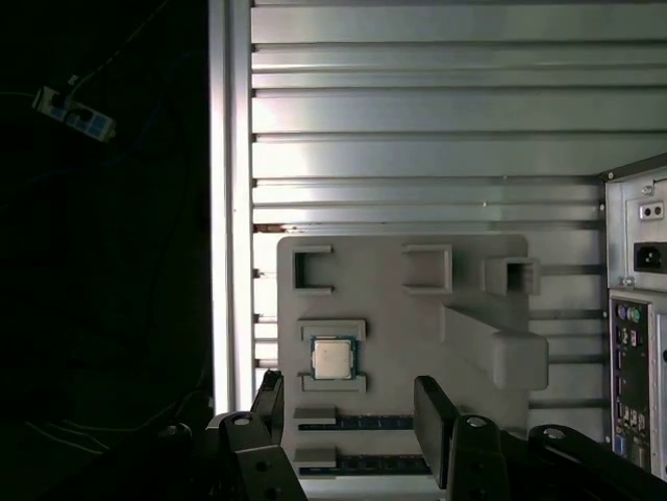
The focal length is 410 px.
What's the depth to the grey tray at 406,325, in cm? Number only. 35.7
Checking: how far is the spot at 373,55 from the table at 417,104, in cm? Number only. 5.8
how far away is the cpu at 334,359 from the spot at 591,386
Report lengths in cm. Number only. 23.1
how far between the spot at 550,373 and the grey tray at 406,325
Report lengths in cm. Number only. 13.7
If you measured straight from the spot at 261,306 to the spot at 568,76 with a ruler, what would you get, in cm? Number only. 33.8
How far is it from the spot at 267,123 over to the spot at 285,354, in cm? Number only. 20.3
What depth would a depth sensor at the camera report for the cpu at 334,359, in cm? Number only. 34.6
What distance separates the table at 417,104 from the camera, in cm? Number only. 36.2
